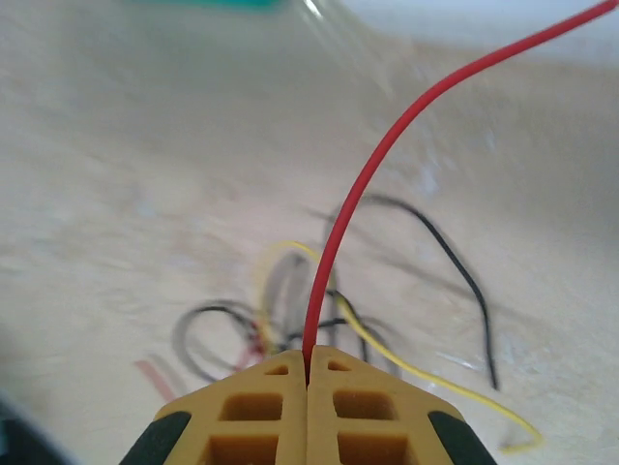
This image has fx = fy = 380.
Quick one: depth of point (53, 57)?
roughly 37.5 cm
So how far is point (15, 154) from point (266, 417)?
roughly 43.4 cm
Guess how far point (377, 20) is from the lens.
roughly 25.6 cm
what depth is point (266, 417) at
roughly 7.4 cm
In three-dimensional space, how far apart are point (358, 273) and point (377, 20)?
roughly 17.0 cm
From the camera, how far is point (301, 319)?
roughly 25.6 cm
How far back from the lens is point (103, 244)?
roughly 32.7 cm
What's the distance between point (53, 57) and point (301, 319)?
roughly 35.8 cm
